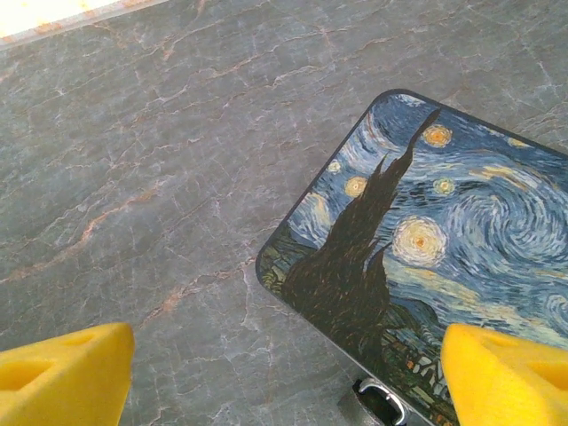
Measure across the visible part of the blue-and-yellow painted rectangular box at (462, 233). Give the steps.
True size ≈ 12.7 cm
Opposite edges: (361, 367), (532, 142)
Size in pixels = √((532 − 361)² + (367 − 142)²) = 283 px
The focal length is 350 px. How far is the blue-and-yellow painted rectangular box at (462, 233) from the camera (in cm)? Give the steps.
Depth = focal length × true size / size in pixels = 350 × 12.7 / 283 = 15.7 cm
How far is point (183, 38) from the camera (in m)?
0.367
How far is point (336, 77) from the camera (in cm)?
29.5
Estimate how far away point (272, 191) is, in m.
0.272
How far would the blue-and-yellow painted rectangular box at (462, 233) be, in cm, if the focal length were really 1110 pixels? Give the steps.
Depth = focal length × true size / size in pixels = 1110 × 12.7 / 283 = 49.8 cm
